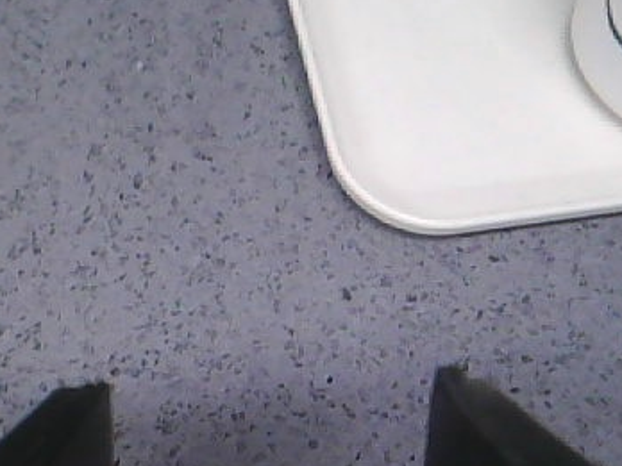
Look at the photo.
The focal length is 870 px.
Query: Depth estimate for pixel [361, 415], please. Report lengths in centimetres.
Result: about 25 centimetres
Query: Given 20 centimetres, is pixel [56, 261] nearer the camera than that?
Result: no
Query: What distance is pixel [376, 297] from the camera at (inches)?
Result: about 11 inches
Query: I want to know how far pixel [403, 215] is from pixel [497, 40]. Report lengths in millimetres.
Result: about 92 millimetres
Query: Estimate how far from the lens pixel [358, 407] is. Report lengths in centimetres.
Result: about 25 centimetres
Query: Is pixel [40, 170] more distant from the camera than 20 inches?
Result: no
